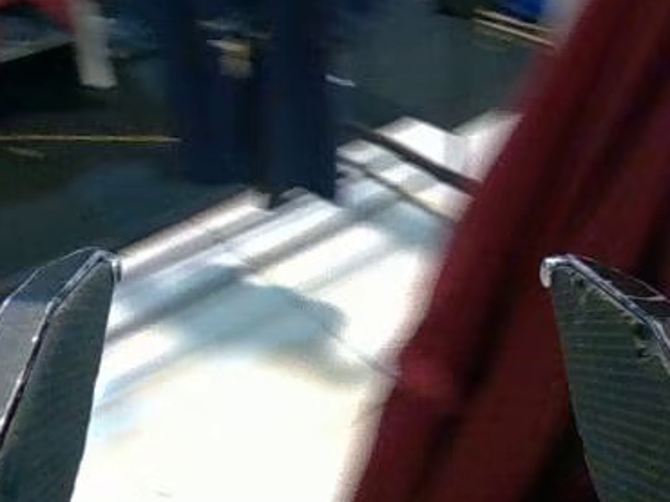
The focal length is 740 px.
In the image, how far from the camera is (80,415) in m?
0.093

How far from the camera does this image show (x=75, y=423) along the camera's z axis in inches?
3.53

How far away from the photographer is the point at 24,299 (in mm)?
87

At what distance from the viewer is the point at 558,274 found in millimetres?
112

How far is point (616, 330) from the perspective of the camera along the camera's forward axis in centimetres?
9.5

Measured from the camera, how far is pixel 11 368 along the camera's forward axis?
7.8 cm

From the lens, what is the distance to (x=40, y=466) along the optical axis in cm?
7.8

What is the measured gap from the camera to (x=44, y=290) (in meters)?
0.090

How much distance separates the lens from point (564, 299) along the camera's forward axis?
110 millimetres

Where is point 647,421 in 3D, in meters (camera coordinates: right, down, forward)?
(0.035, 0.019, 0.088)
